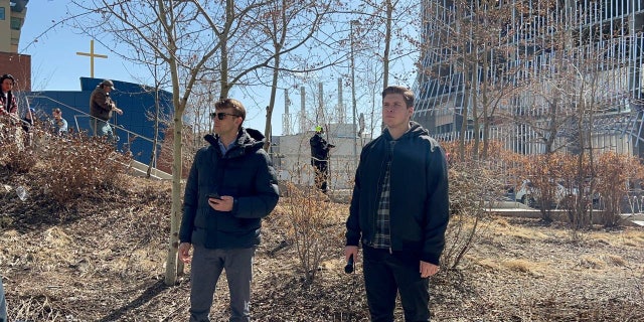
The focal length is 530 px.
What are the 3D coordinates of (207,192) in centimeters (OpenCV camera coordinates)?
(-69, 19, 324)

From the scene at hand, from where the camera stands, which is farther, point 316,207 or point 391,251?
point 316,207

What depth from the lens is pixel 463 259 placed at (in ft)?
17.6

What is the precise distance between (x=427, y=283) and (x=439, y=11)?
311 inches

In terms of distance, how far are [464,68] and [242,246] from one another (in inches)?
284

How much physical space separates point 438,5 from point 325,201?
5.70 metres

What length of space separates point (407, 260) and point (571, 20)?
1093cm

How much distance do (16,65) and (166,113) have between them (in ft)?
24.5

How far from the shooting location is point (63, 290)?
15.2 feet

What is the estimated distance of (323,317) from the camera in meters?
4.23

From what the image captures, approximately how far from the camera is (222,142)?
3.37m

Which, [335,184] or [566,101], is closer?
[335,184]

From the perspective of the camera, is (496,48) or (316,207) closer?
(316,207)

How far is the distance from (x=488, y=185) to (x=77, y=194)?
543 centimetres

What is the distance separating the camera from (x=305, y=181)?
5.25 meters

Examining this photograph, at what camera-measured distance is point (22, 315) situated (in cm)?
403

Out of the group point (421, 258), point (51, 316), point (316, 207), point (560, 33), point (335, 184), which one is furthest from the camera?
point (560, 33)

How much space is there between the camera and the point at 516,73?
10.7 meters

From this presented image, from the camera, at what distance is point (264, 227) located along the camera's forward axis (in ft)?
23.1

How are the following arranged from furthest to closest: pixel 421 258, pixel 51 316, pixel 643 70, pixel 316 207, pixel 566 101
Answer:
pixel 643 70 > pixel 566 101 > pixel 316 207 > pixel 51 316 > pixel 421 258

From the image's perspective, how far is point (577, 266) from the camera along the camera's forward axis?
20.2 ft

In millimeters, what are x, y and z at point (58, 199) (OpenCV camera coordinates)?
(-3492, 514, 7078)

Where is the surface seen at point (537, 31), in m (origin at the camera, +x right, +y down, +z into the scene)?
(4.43, -2.65, 10.94)
